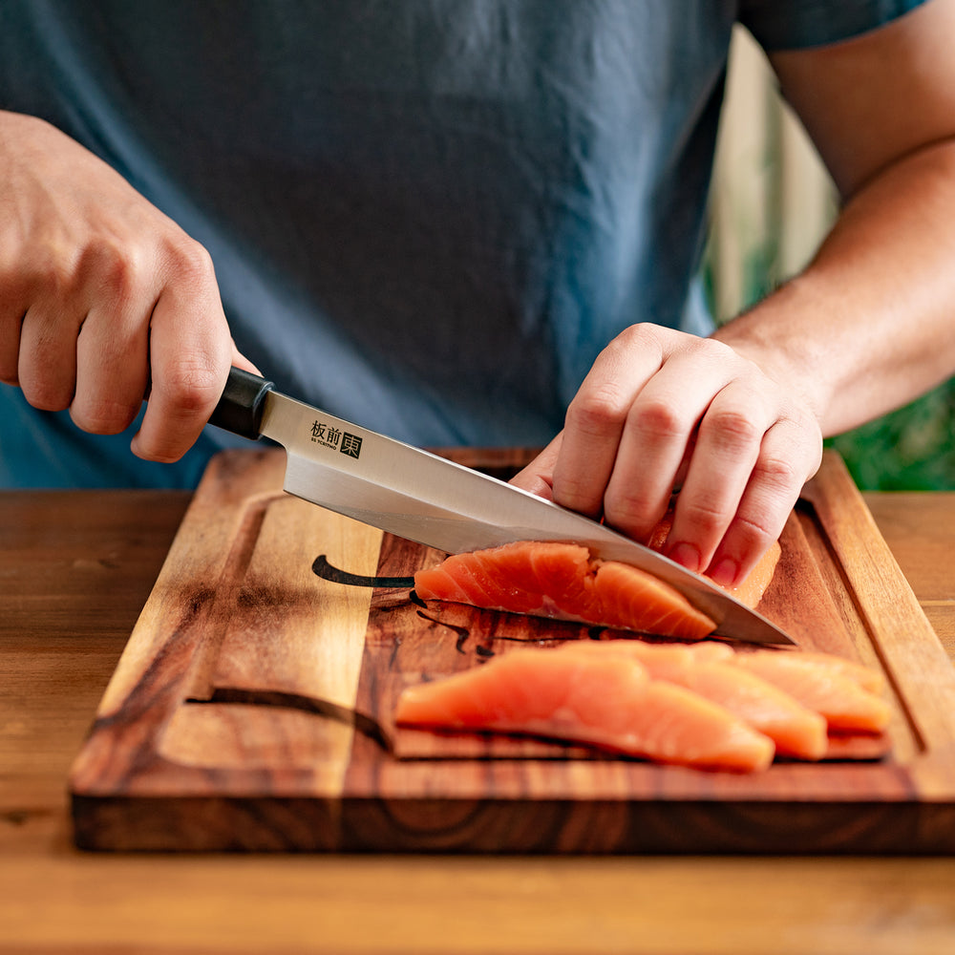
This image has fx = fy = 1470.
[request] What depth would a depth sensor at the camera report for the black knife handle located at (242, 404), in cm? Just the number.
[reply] 52.1
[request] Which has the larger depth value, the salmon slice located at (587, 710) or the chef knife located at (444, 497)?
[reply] chef knife
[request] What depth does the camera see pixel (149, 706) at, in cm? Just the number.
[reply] 45.4
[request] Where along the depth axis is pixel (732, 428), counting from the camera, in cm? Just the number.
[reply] 47.7
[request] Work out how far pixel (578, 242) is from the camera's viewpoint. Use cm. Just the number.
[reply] 67.0
